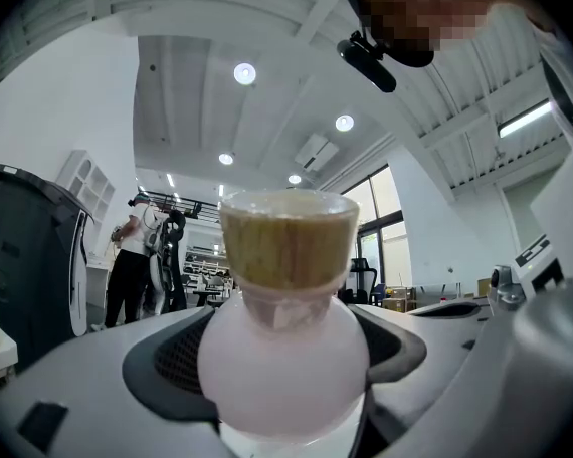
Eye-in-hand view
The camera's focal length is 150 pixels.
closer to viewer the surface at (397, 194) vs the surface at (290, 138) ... The surface at (397, 194)
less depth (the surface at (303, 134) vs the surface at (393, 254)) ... The surface at (393, 254)
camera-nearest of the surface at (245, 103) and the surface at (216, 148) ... The surface at (245, 103)
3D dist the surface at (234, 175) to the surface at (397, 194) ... 6.1 meters
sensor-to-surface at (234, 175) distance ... 6.2 meters
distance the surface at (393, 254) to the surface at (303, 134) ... 4.9 meters
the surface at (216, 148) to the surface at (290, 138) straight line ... 3.0 meters
